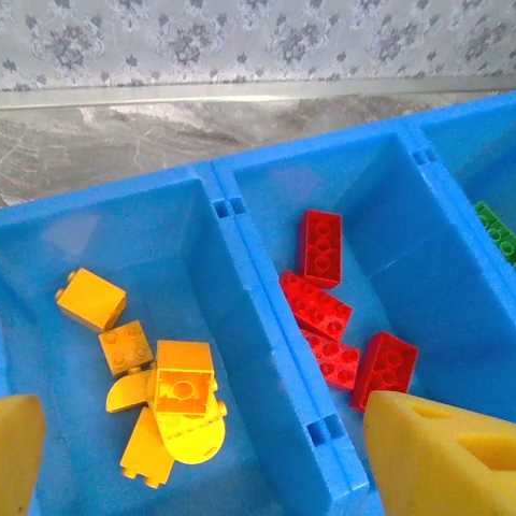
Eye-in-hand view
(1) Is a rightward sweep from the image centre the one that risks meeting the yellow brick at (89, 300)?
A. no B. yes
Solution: A. no
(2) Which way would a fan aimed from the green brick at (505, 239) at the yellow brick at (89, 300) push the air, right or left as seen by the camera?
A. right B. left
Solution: B. left
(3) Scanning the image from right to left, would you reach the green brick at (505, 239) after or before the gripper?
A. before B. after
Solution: A. before
